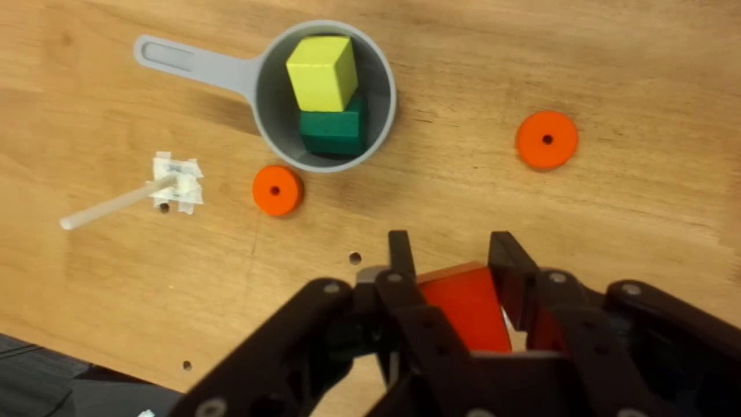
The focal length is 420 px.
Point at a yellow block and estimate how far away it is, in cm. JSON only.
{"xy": [320, 64], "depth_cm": 23.8}
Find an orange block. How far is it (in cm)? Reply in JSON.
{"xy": [456, 287], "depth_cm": 15.9}
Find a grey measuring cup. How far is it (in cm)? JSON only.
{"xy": [256, 77], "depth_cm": 25.3}
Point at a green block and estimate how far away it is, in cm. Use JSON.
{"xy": [333, 131], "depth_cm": 26.8}
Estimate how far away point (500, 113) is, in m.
0.286
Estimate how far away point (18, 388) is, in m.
1.364
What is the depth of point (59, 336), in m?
0.375
